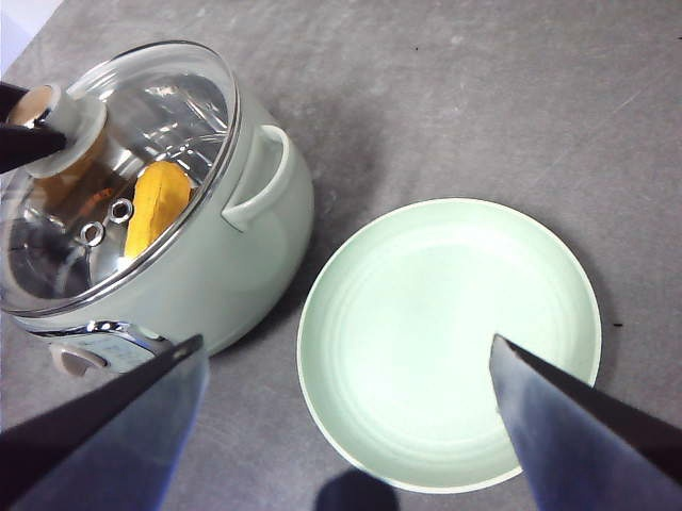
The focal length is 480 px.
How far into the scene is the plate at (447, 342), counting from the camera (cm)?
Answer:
33.6 cm
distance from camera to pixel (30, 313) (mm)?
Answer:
310 mm
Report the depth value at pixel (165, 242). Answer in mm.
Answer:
295 mm
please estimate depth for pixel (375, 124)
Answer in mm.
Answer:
470 mm
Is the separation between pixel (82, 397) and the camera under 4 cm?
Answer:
Nope
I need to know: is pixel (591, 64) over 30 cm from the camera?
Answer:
Yep
